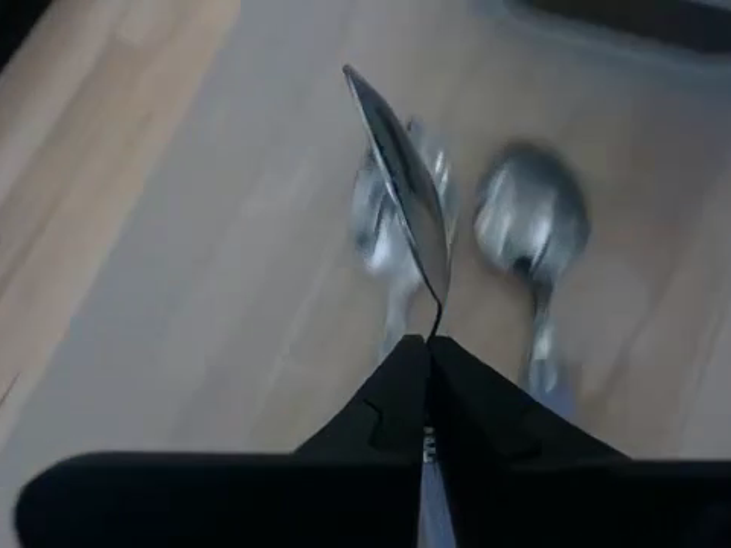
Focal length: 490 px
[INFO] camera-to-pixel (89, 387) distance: 170 mm
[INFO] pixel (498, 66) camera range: 170 mm
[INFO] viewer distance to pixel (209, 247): 174 mm
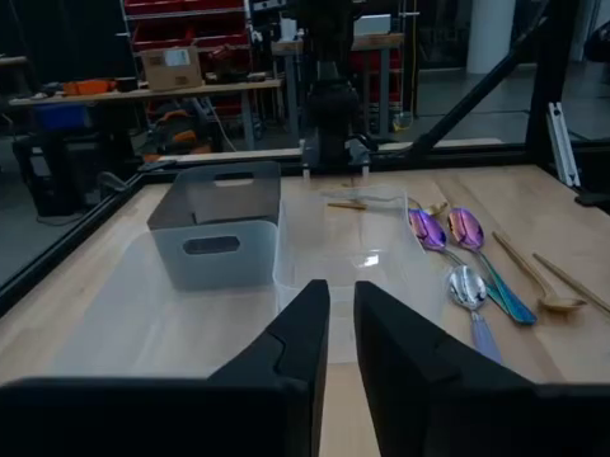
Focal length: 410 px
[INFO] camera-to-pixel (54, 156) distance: 2853 mm
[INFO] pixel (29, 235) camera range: 2734 mm
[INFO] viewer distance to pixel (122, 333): 392 mm
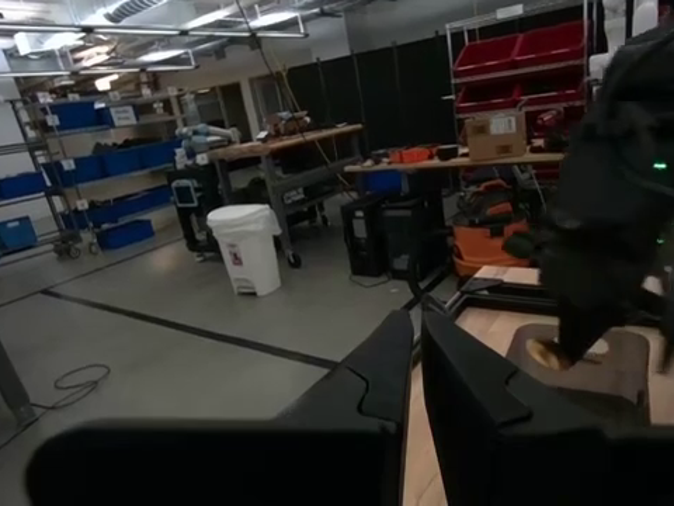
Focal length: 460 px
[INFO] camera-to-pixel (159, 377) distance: 2598 mm
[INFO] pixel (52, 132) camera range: 5191 mm
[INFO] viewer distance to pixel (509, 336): 663 mm
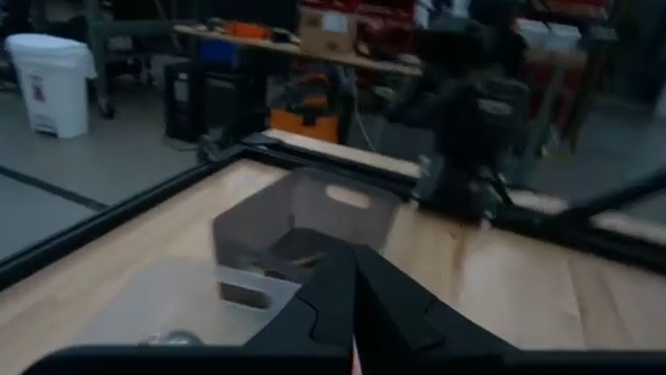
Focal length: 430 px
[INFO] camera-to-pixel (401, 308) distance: 71 mm
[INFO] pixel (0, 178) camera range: 2292 mm
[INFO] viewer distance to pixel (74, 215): 2075 mm
